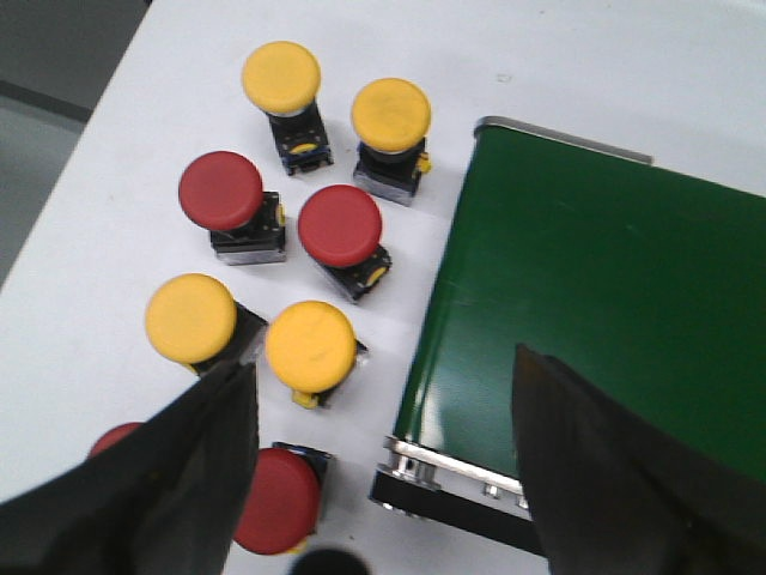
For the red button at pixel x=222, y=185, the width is 0.038 m.
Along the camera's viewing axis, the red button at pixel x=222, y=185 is 0.269 m out.
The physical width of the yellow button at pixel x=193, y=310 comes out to 0.038 m.
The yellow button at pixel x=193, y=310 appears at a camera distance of 0.252 m.
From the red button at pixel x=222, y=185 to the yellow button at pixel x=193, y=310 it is 0.059 m.
